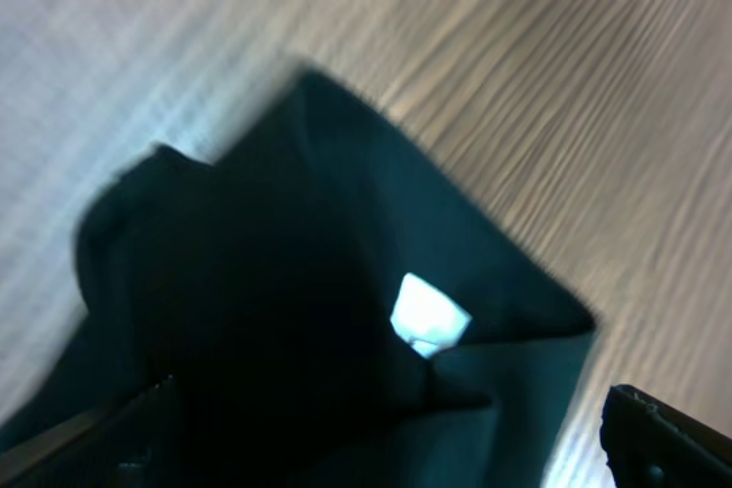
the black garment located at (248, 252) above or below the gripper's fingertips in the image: Above
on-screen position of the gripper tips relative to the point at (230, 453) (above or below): Above
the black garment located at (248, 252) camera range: 177 millimetres
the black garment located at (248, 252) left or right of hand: Left
